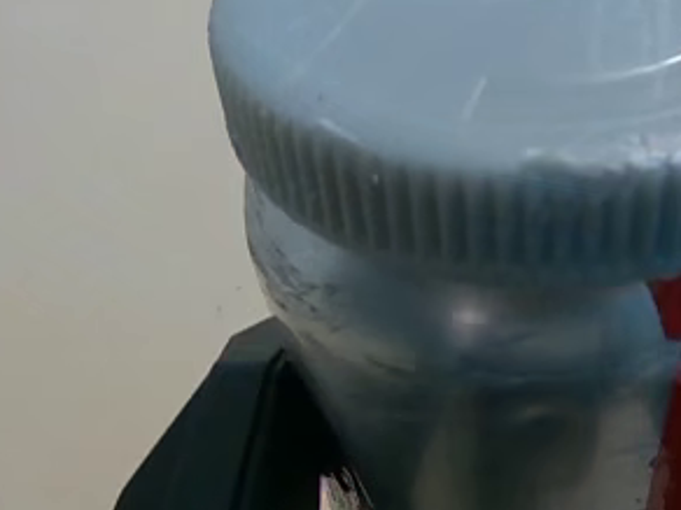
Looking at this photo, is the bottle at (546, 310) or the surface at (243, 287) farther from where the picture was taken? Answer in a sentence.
Comparing the surface at (243, 287) and the bottle at (546, 310), the more distant object is the surface at (243, 287).
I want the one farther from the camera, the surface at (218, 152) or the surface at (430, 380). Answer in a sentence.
Of the two, the surface at (218, 152) and the surface at (430, 380), the farther is the surface at (218, 152).
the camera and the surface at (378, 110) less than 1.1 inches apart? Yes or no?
No
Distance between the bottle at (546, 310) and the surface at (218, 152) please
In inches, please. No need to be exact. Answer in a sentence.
The direct distance between the bottle at (546, 310) and the surface at (218, 152) works out to 7 inches.
